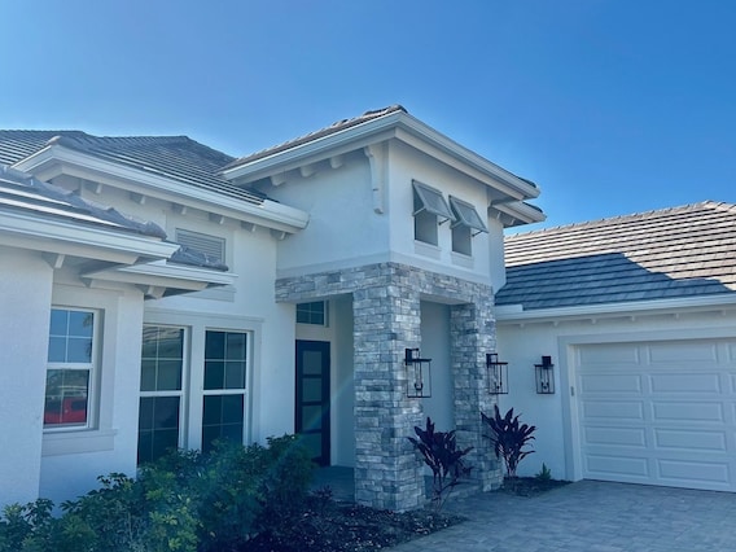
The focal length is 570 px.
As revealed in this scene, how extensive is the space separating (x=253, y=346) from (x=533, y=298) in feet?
18.2

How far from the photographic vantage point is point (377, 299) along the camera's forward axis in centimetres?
828

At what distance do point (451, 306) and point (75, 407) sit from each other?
661 cm

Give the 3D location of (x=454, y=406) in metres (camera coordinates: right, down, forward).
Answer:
(1.53, 2.32, 10.15)

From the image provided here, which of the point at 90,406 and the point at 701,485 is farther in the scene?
the point at 701,485

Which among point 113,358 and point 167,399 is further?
point 167,399

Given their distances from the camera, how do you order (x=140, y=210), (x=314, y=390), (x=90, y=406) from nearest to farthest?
1. (x=90, y=406)
2. (x=140, y=210)
3. (x=314, y=390)

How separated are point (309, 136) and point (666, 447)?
25.8 feet

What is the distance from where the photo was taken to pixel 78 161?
6.81 meters

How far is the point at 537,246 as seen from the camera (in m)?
14.0

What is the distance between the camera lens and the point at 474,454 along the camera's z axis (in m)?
9.69

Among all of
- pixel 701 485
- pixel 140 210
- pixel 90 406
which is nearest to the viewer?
pixel 90 406

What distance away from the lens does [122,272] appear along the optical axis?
19.0ft

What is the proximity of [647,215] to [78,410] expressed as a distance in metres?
12.0

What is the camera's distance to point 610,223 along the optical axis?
43.8ft

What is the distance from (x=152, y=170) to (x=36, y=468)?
14.0 ft

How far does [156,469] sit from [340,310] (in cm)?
631

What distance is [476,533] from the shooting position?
6992mm

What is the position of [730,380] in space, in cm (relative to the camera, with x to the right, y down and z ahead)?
(577, 166, 920)

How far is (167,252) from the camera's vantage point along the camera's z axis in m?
4.98

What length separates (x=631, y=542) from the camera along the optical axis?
654 centimetres

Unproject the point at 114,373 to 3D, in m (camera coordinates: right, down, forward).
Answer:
(-2.66, 1.03, 5.88)

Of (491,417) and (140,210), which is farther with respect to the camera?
(491,417)
